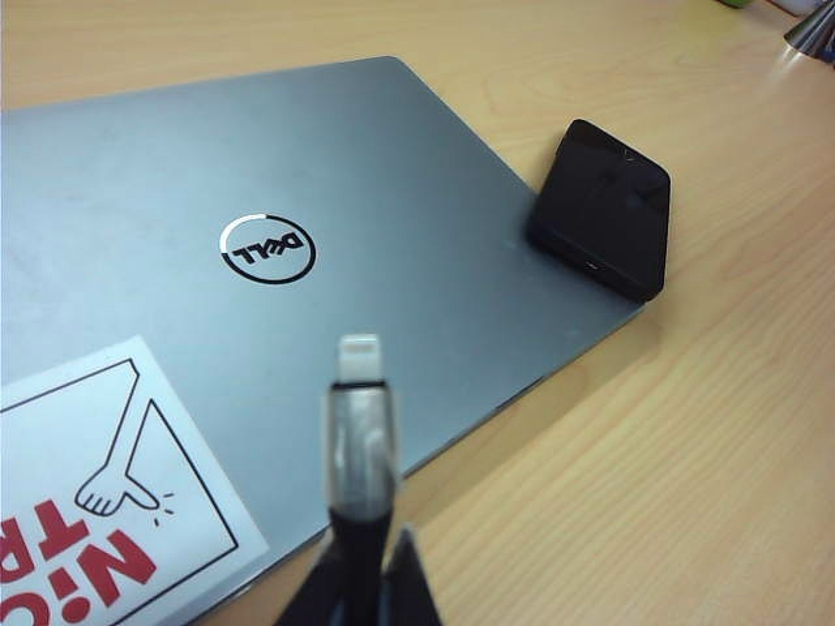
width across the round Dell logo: 3.9cm
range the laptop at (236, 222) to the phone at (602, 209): 20.2cm
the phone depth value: 34.2cm
